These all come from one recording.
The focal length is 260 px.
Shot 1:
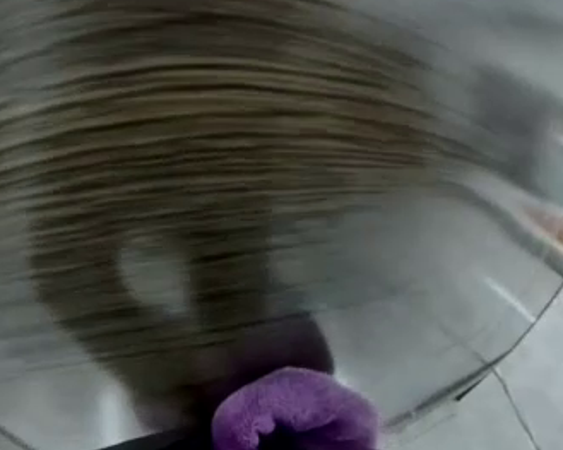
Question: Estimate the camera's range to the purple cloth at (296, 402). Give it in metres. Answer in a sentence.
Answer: I'd estimate 0.079 m.

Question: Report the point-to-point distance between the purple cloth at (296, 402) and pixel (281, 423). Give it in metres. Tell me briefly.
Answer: Estimated: 0.009 m.

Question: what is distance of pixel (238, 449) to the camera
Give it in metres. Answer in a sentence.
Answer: It's 0.066 m away.

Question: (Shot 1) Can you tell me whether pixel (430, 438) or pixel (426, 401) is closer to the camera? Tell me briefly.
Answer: Pixel (426, 401), it seems.

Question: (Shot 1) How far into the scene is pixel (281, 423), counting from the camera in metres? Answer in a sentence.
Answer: The camera is 0.073 m from pixel (281, 423).

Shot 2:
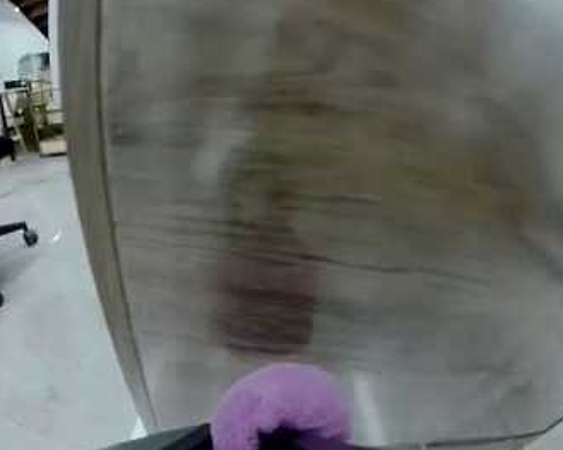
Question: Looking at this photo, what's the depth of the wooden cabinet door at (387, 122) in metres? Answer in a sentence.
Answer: The depth is 0.103 m.

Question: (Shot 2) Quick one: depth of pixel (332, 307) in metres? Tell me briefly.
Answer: Estimated at 0.142 m.

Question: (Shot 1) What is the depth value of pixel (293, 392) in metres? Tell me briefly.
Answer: Estimated at 0.081 m.

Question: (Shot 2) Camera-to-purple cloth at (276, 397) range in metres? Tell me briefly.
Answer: Around 0.080 m.

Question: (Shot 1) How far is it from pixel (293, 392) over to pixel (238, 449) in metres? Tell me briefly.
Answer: 0.029 m or so.

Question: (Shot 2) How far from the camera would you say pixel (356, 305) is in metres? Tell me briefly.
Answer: Roughly 0.143 m from the viewpoint.

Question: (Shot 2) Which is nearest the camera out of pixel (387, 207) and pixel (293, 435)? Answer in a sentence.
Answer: Pixel (293, 435) is closer.

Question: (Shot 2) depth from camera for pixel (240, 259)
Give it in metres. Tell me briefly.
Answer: Close to 0.125 m.

